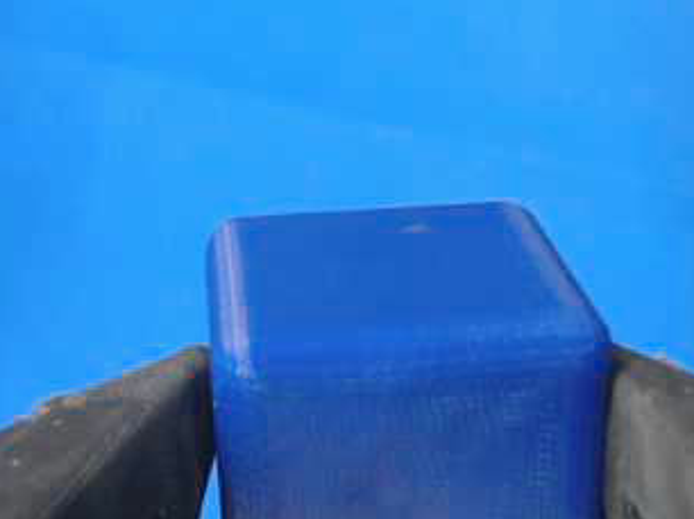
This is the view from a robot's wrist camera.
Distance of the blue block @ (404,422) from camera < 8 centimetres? no
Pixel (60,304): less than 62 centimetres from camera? yes
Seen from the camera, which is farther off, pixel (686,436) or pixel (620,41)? pixel (620,41)
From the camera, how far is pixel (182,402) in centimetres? 13.0 centimetres
